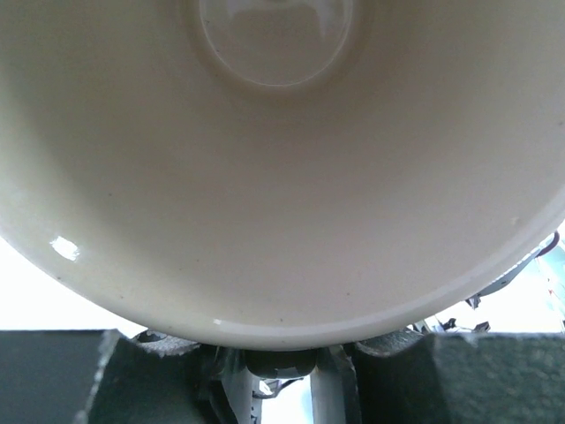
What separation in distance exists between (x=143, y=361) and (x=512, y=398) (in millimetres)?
30

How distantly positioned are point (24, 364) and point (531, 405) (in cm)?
4.1

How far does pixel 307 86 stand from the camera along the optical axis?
133 mm

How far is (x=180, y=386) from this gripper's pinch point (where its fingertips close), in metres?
0.119

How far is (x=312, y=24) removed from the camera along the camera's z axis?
0.454ft

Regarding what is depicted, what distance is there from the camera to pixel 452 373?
31 millimetres

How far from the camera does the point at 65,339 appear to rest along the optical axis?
0.108 ft

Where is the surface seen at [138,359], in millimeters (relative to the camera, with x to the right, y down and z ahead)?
(-12, 12, 32)

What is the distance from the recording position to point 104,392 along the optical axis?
3.0cm

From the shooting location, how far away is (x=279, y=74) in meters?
0.140

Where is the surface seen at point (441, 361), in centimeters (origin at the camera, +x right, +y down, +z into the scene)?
(1.3, 1.3, 3.1)

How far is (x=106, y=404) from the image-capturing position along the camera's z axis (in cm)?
3.0

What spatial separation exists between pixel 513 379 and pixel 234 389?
2.9 centimetres

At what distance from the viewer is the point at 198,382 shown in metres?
0.030

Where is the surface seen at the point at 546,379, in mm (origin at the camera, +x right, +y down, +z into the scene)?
(22, 14, 30)

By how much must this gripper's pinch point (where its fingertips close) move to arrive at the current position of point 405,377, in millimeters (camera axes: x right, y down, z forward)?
(11, -8, -118)

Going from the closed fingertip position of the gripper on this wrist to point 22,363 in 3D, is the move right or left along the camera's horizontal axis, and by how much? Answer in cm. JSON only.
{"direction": "left", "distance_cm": 2.1}

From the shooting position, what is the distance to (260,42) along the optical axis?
0.456ft
